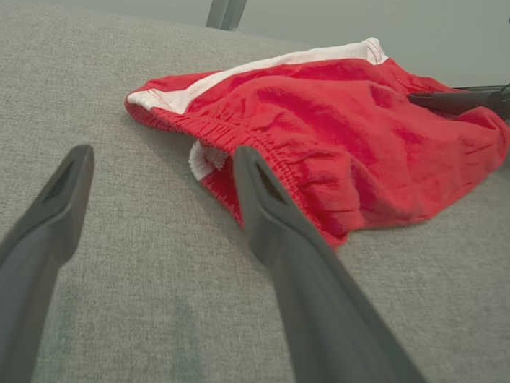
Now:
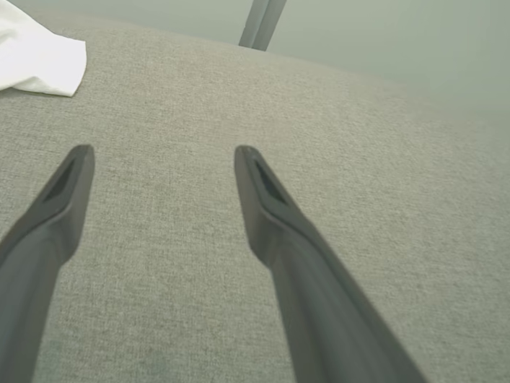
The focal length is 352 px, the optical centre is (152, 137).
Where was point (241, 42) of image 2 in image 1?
[210, 16]
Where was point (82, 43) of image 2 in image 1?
out of view
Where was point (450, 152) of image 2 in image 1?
hidden
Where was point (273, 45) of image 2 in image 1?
[245, 17]
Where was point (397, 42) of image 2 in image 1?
[385, 7]
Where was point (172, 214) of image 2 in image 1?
[81, 338]
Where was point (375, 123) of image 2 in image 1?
hidden
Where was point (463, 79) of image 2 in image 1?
[454, 45]
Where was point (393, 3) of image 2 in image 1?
out of view
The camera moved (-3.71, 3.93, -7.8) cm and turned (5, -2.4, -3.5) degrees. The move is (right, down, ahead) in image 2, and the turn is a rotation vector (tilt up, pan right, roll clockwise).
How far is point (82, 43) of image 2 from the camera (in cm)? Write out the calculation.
In image 1: out of view, so can't triangulate
Depth ≈ 31.9 cm
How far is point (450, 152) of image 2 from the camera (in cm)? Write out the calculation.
In image 1: hidden, so can't triangulate
Depth ≈ 31.2 cm
